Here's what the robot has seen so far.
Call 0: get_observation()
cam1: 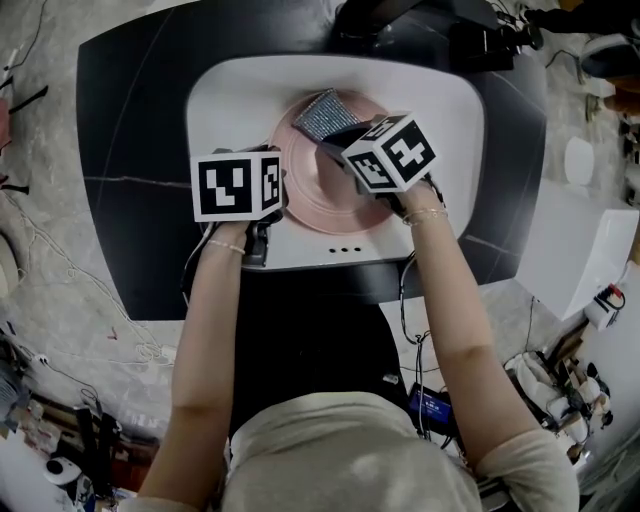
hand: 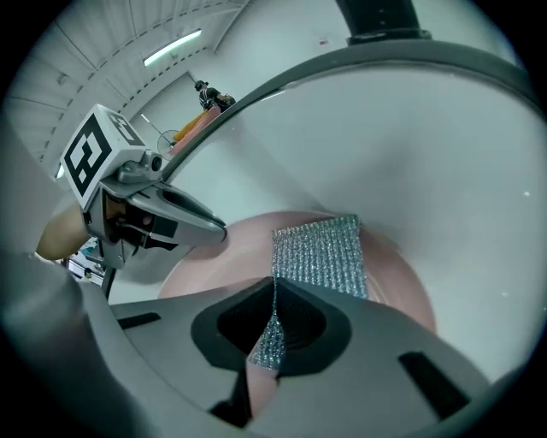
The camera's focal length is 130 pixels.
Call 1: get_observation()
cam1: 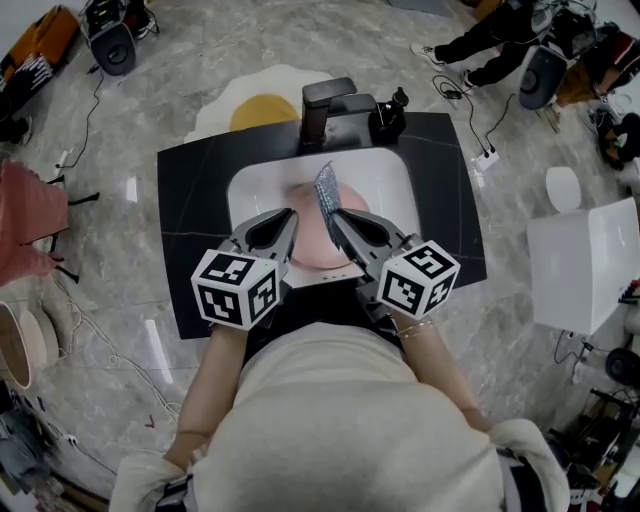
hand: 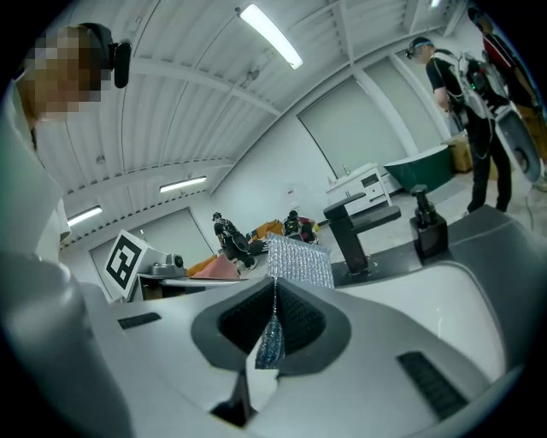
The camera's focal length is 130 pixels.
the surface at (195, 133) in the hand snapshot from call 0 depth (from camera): 0.835 metres
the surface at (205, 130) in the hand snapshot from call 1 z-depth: 1.940 metres
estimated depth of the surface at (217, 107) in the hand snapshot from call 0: 0.815 metres
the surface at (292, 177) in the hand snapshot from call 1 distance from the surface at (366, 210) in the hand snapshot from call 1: 1.730 metres
